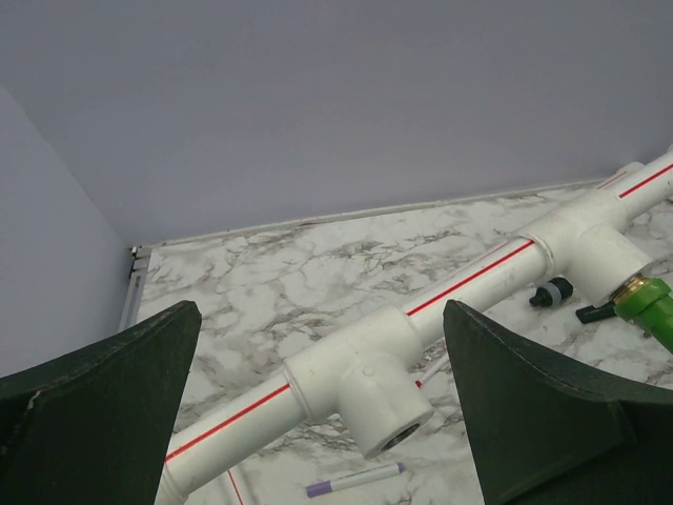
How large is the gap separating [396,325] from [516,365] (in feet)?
0.358

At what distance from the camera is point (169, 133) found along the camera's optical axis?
635mm

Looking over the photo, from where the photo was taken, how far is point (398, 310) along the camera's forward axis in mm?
204

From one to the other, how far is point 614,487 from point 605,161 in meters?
0.897

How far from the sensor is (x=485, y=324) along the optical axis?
11.4 cm

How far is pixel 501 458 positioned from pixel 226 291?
656mm

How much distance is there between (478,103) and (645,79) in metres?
0.275

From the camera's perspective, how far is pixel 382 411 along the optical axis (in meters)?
0.171

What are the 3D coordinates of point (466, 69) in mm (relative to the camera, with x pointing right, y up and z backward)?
(189, 281, -613)

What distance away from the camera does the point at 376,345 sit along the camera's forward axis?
0.190m

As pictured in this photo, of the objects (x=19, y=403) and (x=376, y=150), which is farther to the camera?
(x=376, y=150)

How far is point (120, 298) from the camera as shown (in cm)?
75.9

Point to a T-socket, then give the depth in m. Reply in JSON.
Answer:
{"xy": [590, 237], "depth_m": 0.221}

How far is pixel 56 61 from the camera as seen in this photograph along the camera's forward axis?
1.753 ft

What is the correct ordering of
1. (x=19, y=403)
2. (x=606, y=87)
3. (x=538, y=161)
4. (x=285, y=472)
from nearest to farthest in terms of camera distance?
(x=19, y=403), (x=285, y=472), (x=606, y=87), (x=538, y=161)

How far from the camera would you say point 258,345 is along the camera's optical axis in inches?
25.17

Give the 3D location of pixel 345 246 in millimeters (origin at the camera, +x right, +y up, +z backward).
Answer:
(10, 20, -753)

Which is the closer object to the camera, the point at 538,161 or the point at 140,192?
the point at 140,192
